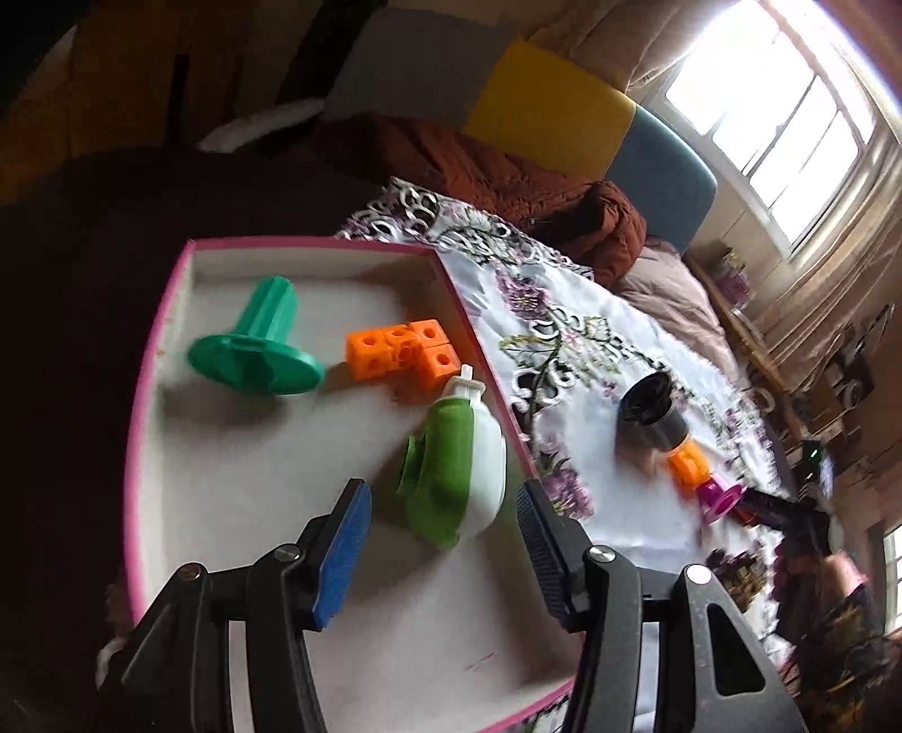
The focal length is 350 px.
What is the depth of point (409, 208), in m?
0.322
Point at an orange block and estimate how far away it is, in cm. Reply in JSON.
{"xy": [437, 362], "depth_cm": 20.4}
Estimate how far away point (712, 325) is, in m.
0.597
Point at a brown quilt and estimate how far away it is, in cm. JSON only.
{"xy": [580, 217], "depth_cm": 58.9}
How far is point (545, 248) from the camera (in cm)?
41.1
